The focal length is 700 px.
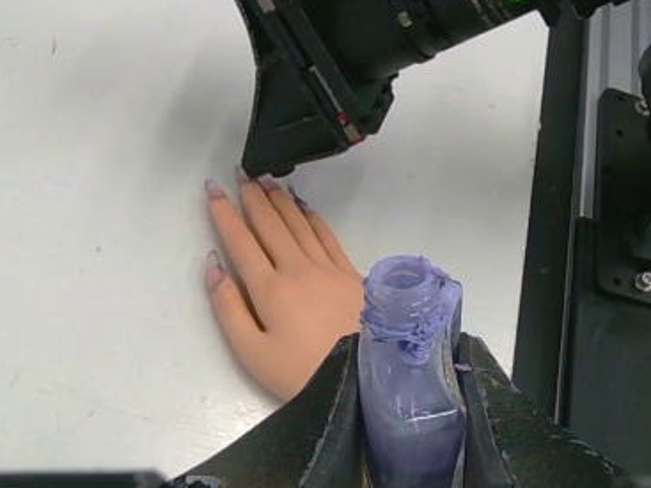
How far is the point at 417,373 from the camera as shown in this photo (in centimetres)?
11.7

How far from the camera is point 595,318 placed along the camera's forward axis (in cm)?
44.3

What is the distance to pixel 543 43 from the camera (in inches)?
22.86

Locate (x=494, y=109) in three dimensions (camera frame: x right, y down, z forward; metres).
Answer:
(0.131, -0.104, 0.532)

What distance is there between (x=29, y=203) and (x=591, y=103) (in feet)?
1.36

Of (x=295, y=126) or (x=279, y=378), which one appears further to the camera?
(x=295, y=126)

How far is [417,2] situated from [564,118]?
255mm

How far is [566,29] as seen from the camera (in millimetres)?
596

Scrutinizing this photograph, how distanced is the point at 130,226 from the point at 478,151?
245 mm

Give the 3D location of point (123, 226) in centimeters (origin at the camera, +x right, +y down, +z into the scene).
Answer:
(-11.8, -1.0, 43.2)

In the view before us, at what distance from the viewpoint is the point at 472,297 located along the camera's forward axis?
0.44 meters

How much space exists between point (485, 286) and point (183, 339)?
19.1cm

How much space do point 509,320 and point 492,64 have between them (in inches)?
9.00

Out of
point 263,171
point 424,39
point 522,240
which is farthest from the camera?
point 522,240

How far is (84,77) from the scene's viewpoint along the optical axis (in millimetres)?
484

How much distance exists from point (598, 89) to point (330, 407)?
0.53m

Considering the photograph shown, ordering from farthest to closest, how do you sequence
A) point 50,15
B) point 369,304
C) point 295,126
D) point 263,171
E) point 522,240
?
point 50,15 → point 522,240 → point 263,171 → point 295,126 → point 369,304

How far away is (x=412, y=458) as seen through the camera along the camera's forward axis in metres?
0.12

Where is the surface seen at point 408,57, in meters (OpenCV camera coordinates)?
(0.043, -0.095, 0.357)

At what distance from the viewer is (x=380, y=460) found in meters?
0.12

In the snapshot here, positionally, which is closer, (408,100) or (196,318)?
(196,318)

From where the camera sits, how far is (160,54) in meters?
0.51

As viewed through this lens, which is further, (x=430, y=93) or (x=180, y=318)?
(x=430, y=93)
